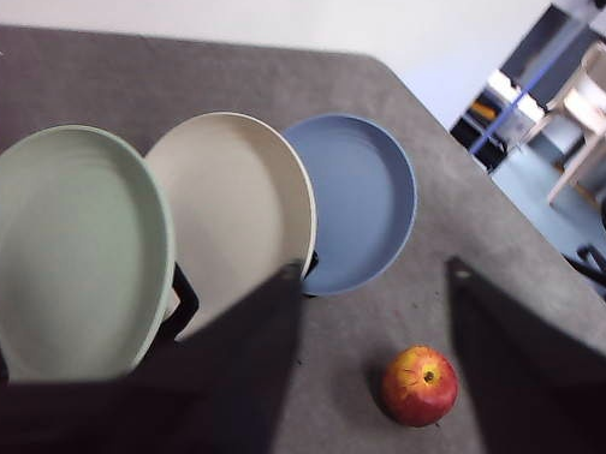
Query: whats the distance to the apple from the gripper fingers
[A] 56.1 inches [B] 16.8 inches [C] 37.5 inches [D] 25.1 inches
Result: B
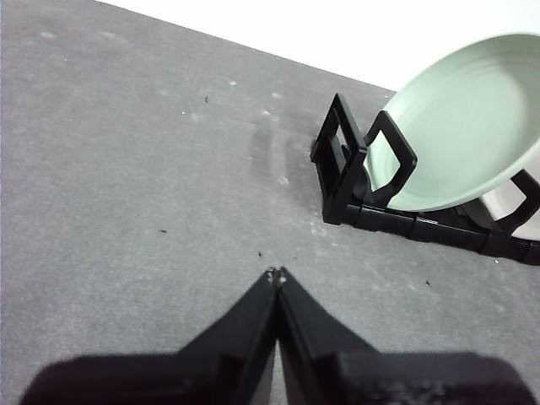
Query: whats the distance to the plate located at (467, 117) from the gripper fingers
[A] 7.3 inches [B] 12.9 inches [C] 40.5 inches [D] 22.9 inches
Result: B
